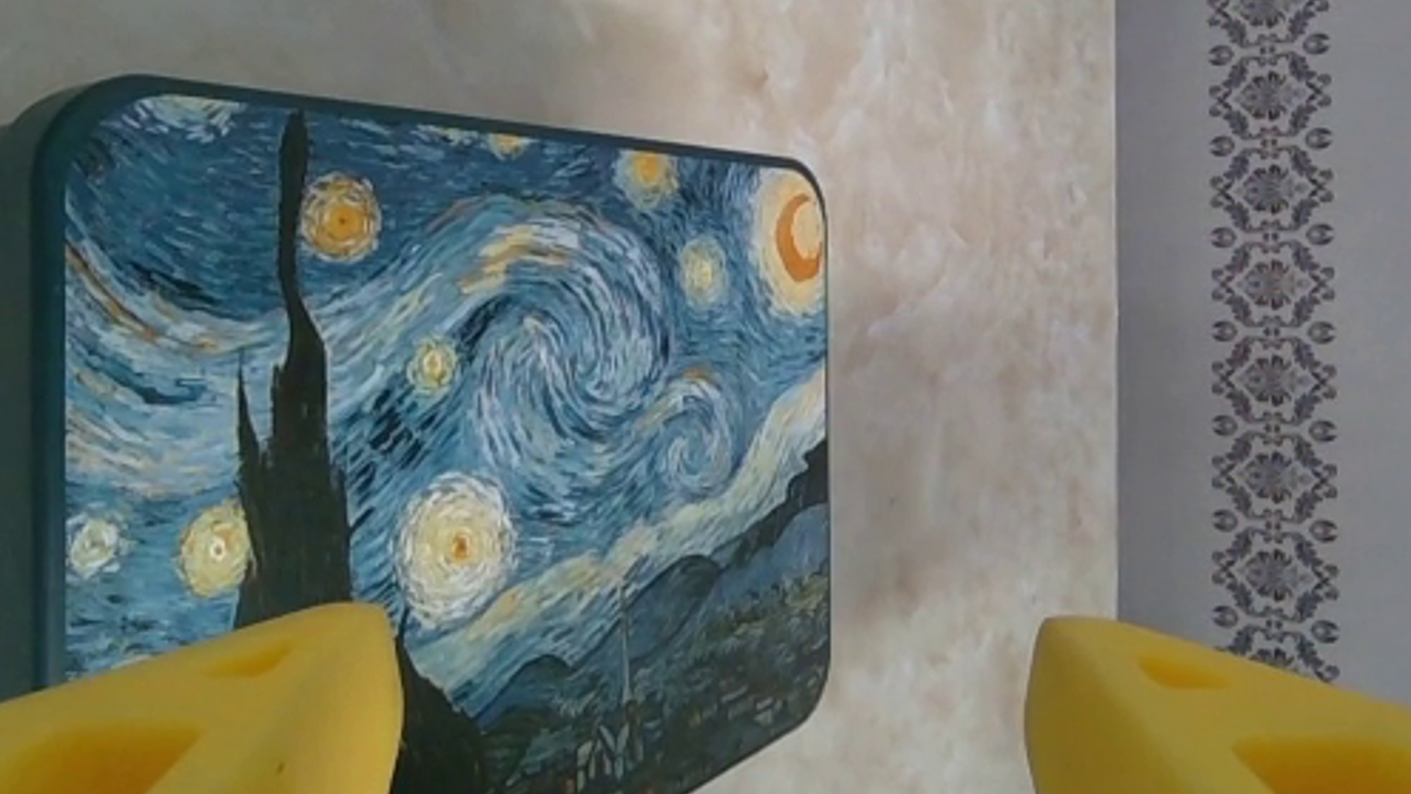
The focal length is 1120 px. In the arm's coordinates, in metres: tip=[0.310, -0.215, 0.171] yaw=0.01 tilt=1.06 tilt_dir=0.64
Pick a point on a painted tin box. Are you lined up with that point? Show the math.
Painted tin box: at (442, 419)
Where the gripper would land if it went straight down: (185, 557)
Gap right in the image ≈ 0.041 m
Gap up in the image ≈ 0.017 m
Image right, in the arm's axes = (cos(yaw), sin(yaw)) = (cos(0.01), sin(0.01)) = (1.000, 0.010)
Image up, in the arm's axes = (-sin(yaw), cos(yaw)) = (-0.010, 1.000)
Move = gap right · image right + gap up · image up = 0.041 · (1.000, 0.010) + 0.017 · (-0.010, 1.000) = (0.041, 0.017) m
Target = tip + move = (0.310, -0.215) + (0.041, 0.017) = (0.351, -0.198) m
Length of the move = √(0.041² + 0.017²) = 0.044 m
Lined up (within 0.02 m)? 0.044 ≥ 0.02, so no
